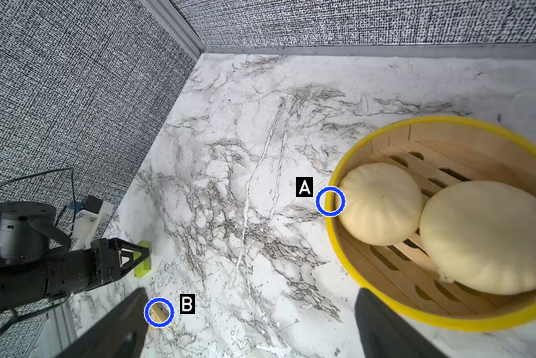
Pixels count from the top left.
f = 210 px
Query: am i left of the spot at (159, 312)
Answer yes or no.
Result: no
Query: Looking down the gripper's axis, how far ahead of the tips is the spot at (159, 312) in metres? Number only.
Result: 0.167
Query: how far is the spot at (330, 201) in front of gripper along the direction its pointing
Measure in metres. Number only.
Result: 0.122
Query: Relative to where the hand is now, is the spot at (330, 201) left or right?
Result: right
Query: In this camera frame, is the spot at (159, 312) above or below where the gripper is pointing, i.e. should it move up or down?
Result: down
